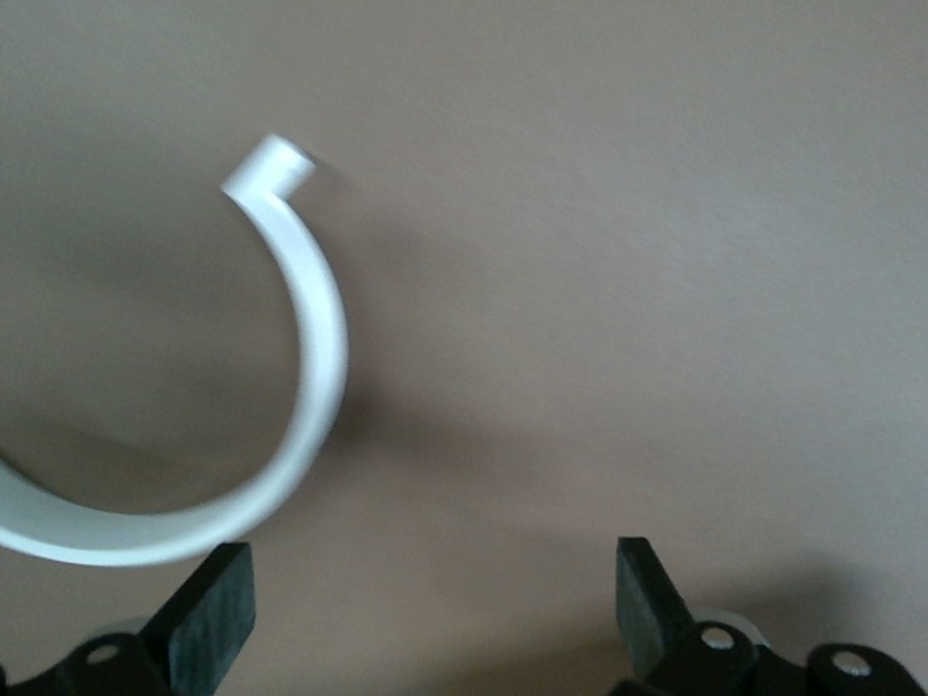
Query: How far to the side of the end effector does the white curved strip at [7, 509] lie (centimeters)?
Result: left 16.2cm
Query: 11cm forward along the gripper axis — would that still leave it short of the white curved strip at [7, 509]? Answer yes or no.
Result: no
